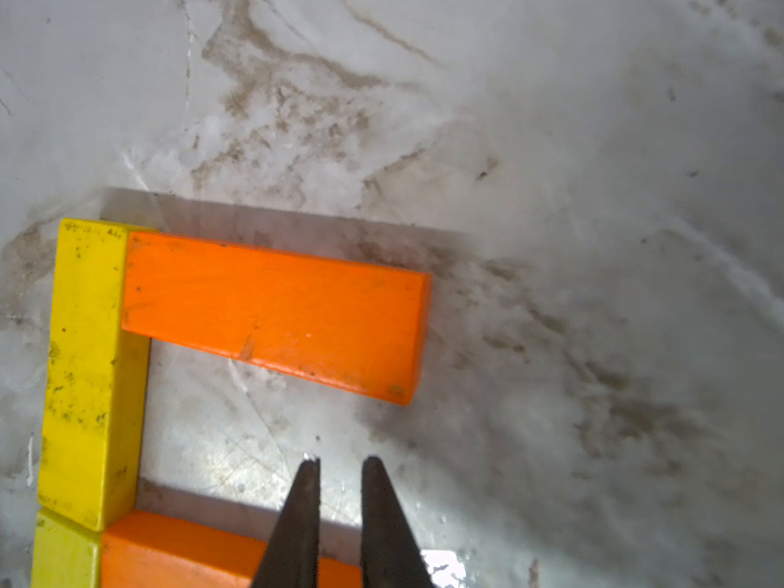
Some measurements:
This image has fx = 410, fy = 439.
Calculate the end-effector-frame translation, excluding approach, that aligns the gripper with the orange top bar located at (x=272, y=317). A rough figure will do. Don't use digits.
Left: nineteen millimetres; up: twenty-six millimetres
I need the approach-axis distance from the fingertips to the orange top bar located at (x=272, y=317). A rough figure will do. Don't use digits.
Twenty-four millimetres
